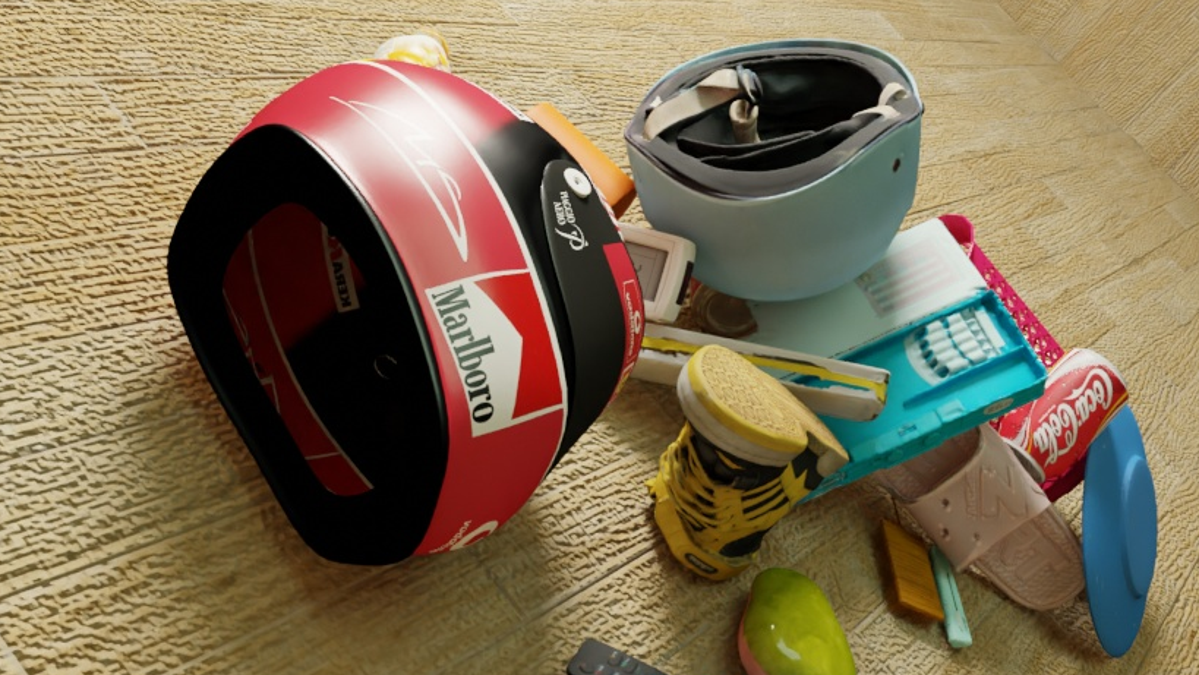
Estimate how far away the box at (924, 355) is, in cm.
102.3
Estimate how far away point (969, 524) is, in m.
1.02
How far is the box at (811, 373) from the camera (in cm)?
94.9
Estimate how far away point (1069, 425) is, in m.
1.05
